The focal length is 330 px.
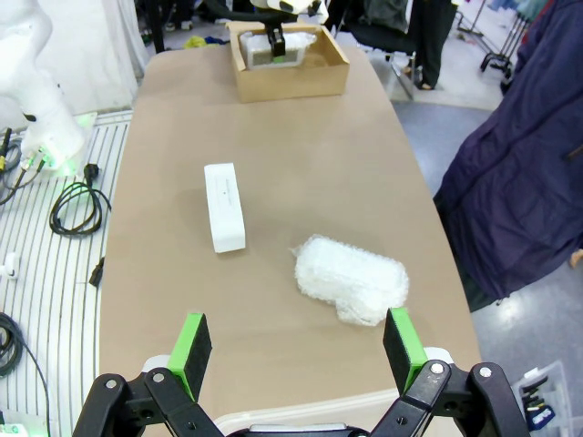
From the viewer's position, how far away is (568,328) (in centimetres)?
139.6

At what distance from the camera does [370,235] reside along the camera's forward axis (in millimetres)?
551

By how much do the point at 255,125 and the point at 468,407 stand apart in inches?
25.48

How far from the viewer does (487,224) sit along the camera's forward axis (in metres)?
0.569

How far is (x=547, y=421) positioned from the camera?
3.535 ft

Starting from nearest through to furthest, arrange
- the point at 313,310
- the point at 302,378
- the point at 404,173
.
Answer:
the point at 302,378, the point at 313,310, the point at 404,173

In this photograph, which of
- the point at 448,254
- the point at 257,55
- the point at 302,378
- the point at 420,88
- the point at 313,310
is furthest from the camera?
the point at 420,88

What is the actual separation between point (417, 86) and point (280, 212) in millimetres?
2225

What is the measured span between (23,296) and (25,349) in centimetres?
12.3

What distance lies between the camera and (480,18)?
10.968ft

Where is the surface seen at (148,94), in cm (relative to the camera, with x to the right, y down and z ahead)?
(-34.1, -31.4, 69.4)

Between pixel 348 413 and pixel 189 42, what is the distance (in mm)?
2193

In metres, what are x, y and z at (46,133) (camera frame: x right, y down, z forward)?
(-0.610, -0.232, 0.640)

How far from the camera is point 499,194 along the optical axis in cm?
53.5

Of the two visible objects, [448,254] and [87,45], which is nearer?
[448,254]

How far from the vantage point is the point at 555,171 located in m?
0.409

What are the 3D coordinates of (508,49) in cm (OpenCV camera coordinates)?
(238.1, -194.8, 272.1)

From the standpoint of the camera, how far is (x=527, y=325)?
1.403 meters

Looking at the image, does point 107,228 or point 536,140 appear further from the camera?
point 107,228

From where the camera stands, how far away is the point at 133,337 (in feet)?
1.429

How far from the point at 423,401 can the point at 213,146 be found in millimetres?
614

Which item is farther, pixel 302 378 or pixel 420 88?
pixel 420 88

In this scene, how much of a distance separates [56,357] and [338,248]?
1.941ft
